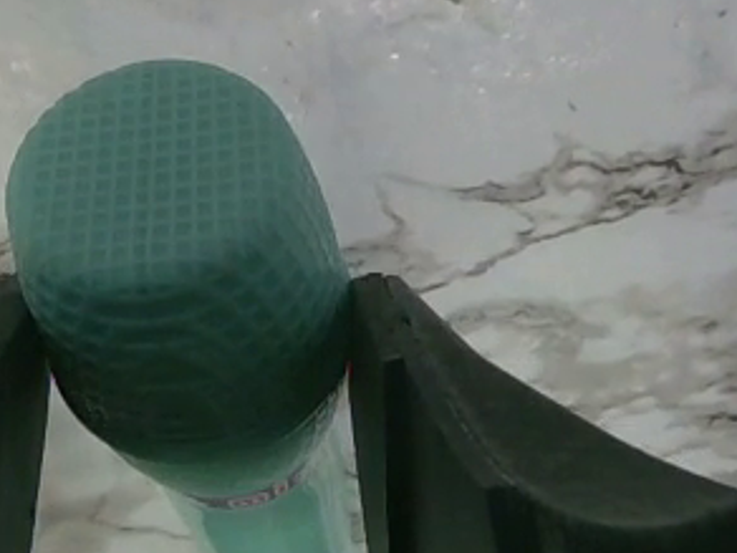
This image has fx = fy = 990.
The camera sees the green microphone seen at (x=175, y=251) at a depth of 11 cm.
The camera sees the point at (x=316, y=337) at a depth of 13 cm.
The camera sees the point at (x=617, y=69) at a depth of 23 cm.
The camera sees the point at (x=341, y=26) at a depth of 21 cm.
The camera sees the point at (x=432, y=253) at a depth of 25 cm.
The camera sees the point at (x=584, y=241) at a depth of 26 cm.
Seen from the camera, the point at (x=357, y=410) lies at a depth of 15 cm.
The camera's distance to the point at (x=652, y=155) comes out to 25 cm.
